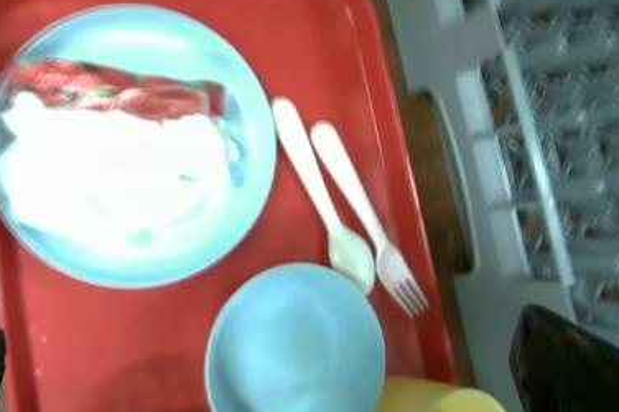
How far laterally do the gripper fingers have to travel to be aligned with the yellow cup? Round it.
Right: 10 cm
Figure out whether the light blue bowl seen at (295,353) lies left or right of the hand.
Right
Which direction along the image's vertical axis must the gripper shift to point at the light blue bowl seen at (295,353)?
Down
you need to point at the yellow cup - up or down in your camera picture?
Down
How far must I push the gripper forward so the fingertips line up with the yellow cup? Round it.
14 cm
